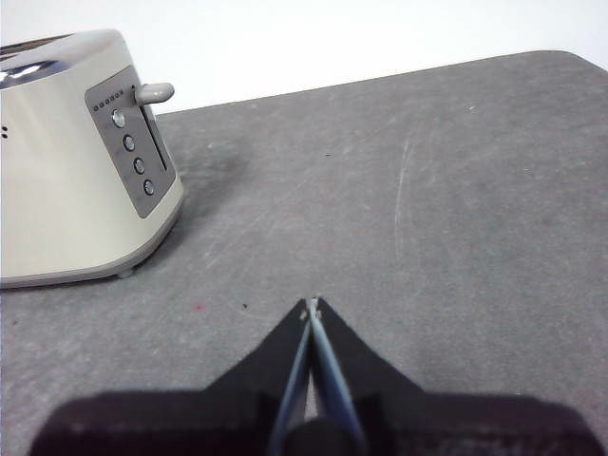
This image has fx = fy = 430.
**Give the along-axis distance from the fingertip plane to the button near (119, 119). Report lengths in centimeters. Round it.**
24 centimeters from the fingertips.

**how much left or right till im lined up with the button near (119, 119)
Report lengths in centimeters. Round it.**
Best guess: 15 centimeters to the left.

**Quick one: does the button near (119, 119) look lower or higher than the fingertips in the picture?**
The button near (119, 119) is higher in the picture.

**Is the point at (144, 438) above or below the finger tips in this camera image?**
In the camera image, the point at (144, 438) is below the finger tips.

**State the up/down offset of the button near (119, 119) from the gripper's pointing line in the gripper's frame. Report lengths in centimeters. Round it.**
About 3 centimeters up.

